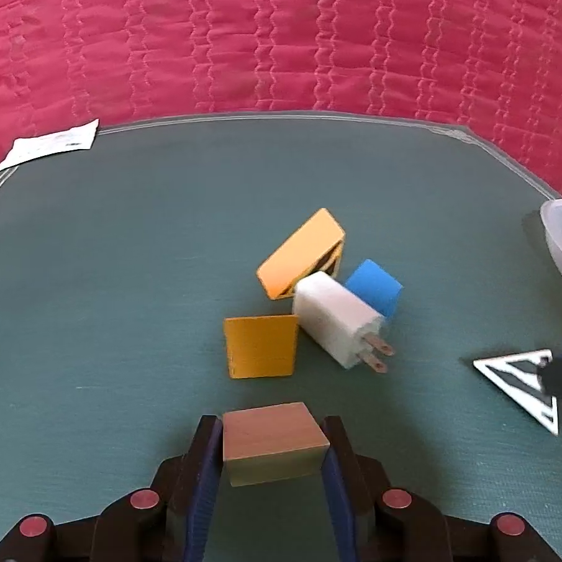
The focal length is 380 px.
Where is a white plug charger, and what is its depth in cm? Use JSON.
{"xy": [328, 312], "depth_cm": 17.8}
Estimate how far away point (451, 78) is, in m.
0.548
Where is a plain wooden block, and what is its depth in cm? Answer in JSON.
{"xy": [270, 443], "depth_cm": 10.8}
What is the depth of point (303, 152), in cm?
39.6
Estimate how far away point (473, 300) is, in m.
0.233
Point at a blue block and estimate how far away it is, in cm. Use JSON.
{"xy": [370, 284], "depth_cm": 20.3}
